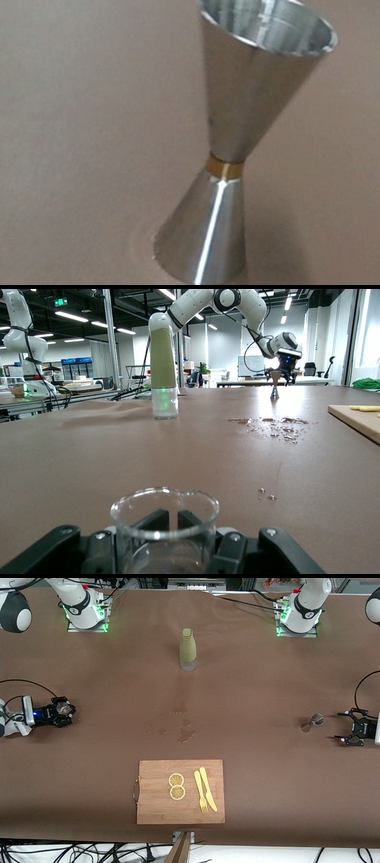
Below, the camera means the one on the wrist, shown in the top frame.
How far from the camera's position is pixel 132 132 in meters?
0.31

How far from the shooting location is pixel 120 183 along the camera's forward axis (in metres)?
0.28

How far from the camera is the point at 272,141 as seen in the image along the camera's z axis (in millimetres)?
330

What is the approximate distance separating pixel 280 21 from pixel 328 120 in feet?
0.56

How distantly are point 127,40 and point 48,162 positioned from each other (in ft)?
0.45

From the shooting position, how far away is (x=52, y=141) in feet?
0.97

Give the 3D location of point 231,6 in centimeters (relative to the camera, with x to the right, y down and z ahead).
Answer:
(1.5, -4.7, 19.7)

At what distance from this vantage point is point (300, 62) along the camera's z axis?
17.6 cm

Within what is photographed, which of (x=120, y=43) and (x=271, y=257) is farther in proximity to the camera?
(x=120, y=43)

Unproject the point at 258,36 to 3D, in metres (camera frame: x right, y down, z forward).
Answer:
(0.024, -0.038, 0.203)

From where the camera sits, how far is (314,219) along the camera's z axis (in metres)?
0.28

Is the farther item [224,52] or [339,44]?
[339,44]

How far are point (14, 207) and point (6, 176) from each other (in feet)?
0.07

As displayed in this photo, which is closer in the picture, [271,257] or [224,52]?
[224,52]

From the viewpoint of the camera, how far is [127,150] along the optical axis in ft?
0.98

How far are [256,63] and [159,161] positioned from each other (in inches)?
5.15

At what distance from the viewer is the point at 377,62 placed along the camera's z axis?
0.45 m

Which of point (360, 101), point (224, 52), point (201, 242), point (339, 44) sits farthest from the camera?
point (339, 44)

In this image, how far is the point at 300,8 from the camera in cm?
20.0

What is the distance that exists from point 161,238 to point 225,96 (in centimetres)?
8.6

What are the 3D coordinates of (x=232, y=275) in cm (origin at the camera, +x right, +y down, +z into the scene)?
(1.9, 5.7, 24.6)

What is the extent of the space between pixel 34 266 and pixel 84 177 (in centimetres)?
5.6

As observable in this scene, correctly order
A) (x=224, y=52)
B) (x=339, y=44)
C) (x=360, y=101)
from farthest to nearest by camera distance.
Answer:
(x=339, y=44) > (x=360, y=101) > (x=224, y=52)
